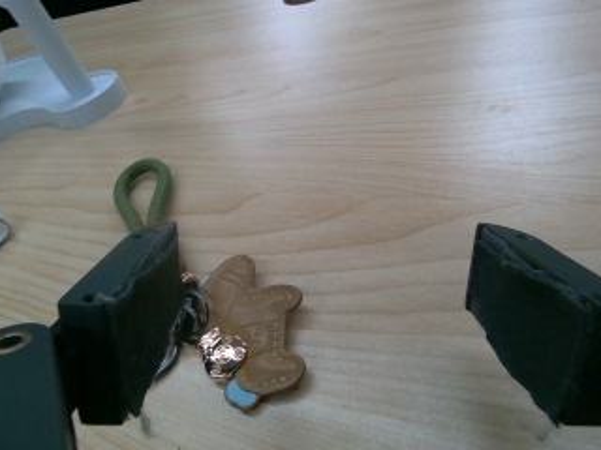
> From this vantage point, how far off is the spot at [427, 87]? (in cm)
21.8 cm.
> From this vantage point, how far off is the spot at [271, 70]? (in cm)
28.1 cm.
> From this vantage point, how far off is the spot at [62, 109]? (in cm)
29.8 cm.
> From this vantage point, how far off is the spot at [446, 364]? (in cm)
11.9 cm.
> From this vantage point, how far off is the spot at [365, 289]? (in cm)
14.3 cm.
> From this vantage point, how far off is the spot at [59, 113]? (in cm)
29.7 cm.
